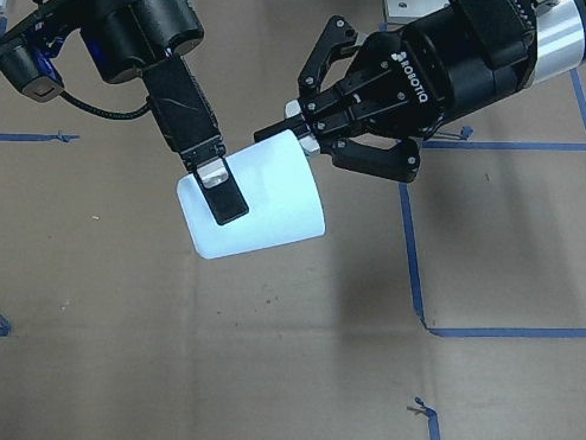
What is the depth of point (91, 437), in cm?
79.6
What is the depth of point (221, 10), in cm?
108.0
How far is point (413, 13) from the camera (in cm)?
107.8
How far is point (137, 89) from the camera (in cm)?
100.1
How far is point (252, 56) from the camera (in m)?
1.040
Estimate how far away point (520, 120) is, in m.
1.010
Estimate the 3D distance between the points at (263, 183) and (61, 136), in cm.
49.8
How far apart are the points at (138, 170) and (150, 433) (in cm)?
30.2
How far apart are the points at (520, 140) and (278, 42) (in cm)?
32.2
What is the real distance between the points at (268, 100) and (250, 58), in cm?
6.9
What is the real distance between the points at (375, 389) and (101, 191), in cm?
37.2
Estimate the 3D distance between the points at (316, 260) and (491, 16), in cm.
45.3
